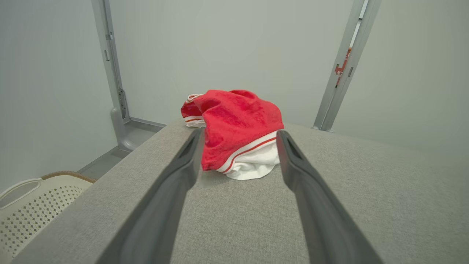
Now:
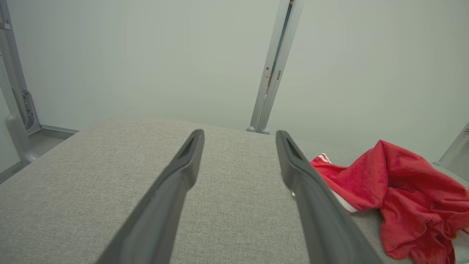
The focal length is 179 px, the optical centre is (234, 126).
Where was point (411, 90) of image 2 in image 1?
out of view
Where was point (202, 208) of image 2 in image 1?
[290, 193]
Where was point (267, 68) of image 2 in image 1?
[338, 65]
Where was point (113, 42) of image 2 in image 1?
[191, 47]
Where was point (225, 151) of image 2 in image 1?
[302, 146]
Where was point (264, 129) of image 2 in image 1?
[330, 129]
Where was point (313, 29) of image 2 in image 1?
[394, 20]
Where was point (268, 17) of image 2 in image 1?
[342, 11]
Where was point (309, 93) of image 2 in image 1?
[386, 91]
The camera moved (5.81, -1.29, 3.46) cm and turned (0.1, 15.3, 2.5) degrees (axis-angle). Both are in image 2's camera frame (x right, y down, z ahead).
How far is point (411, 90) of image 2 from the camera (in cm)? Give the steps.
Same point in image 1: out of view, so can't triangulate
Depth by eye: about 72.9 cm
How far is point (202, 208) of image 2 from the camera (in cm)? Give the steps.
Same point in image 1: (290, 193)
Lens distortion: small
With the camera's turn undone = (290, 193) rotated by (-0.1, -15.3, -2.5) degrees = (243, 189)
Shift in x = 243 - 202 = 41 px
Pixels from centre = 243 - 234 = 9 px
Depth = (focal length * move right - pixels from centre * move ahead) / shift = (179 * 5.81 - 9 * 3.46) / 41 = (1039.99 - 31.14) / 41 = 1008.85 / 41 = 24.6 cm
